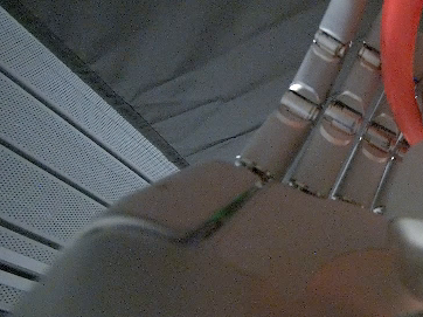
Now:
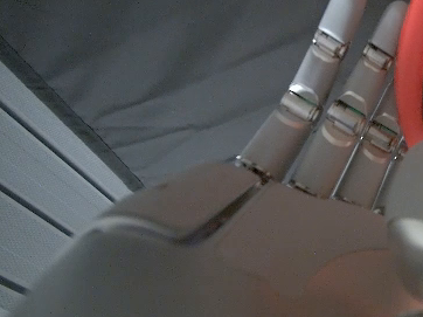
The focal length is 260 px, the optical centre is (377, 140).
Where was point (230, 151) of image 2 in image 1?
[254, 119]
